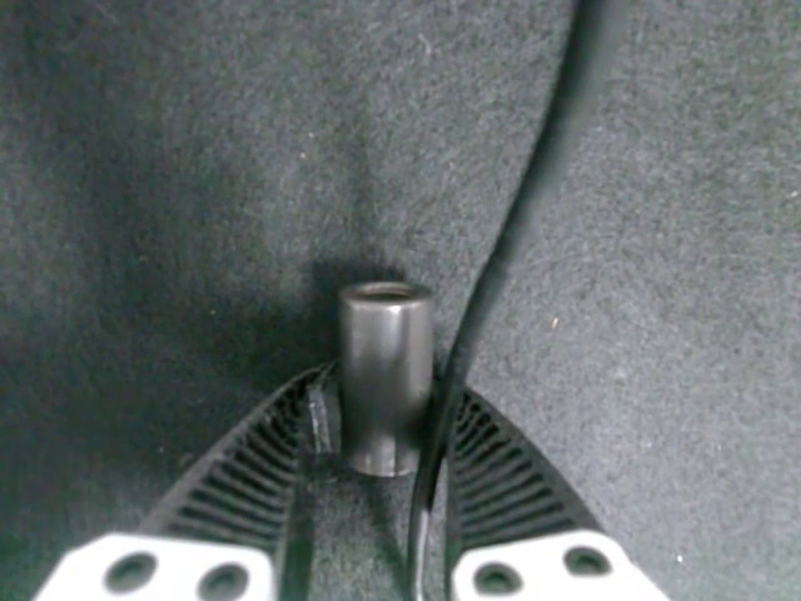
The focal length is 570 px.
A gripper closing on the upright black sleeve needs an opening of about 1.8 centimetres.
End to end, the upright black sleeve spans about 3.8 centimetres.
